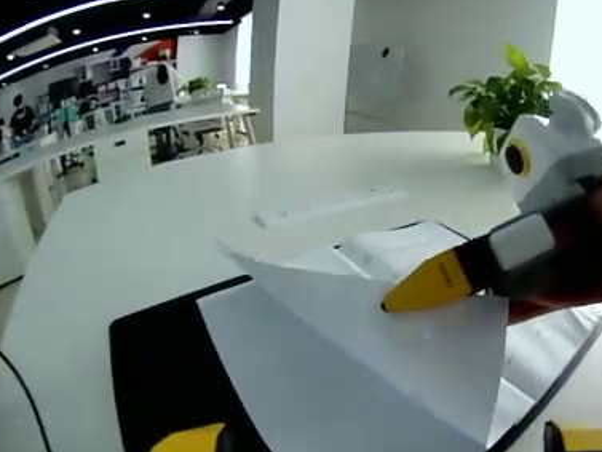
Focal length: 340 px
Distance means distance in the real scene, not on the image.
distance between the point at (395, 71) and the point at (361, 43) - 0.61m.
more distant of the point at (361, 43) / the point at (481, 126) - The point at (361, 43).
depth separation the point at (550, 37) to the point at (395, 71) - 1.27m.
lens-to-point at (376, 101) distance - 3.36m.
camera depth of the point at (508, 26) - 2.02m.
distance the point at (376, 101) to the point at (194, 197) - 3.13m.
